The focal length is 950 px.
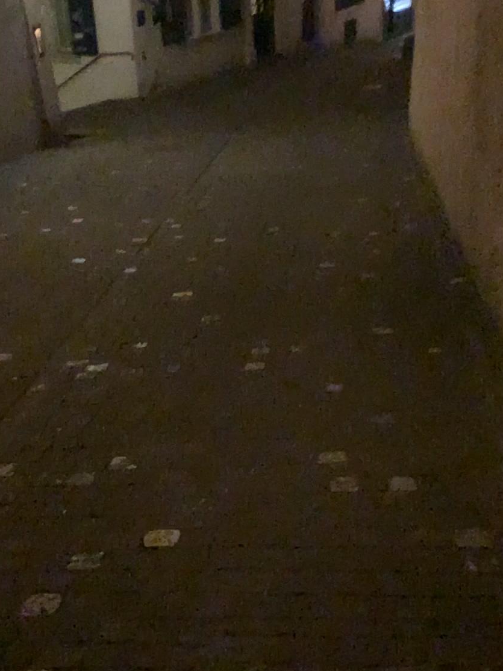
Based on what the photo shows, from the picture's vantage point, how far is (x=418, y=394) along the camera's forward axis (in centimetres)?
372

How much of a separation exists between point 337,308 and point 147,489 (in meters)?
1.98

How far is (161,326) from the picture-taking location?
4.77 metres

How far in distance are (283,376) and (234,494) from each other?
1.04 metres

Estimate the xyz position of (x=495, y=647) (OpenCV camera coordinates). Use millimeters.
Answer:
(563, 718, 2248)

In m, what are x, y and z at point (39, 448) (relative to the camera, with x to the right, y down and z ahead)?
(-0.78, 0.41, 3.50)

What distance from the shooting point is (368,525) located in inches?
111

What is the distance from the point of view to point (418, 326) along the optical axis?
4.48 meters

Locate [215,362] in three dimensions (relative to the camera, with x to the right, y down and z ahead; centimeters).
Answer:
(-16, 12, 424)

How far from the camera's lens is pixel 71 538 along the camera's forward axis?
2.84 meters

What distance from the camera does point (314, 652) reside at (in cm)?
227

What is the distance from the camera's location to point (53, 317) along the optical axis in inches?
196

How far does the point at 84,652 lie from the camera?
2311 millimetres

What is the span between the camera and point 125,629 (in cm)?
239
